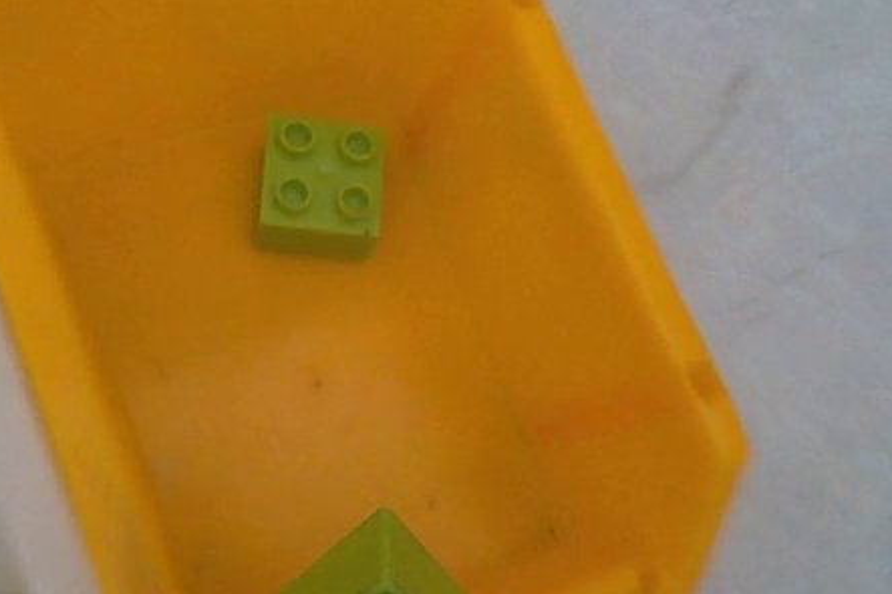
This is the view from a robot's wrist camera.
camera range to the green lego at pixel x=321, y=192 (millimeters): 205
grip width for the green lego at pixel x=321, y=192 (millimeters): 31
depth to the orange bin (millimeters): 222
